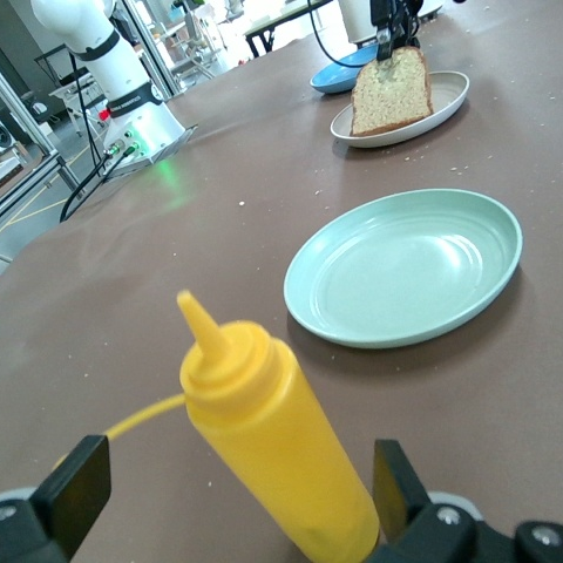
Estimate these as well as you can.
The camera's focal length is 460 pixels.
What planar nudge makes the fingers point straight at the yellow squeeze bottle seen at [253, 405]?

0.3 cm to the right, 1.6 cm up.

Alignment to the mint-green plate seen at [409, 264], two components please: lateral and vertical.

13.1 cm to the right, 4.9 cm up.

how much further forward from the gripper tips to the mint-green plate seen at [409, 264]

24.3 cm.

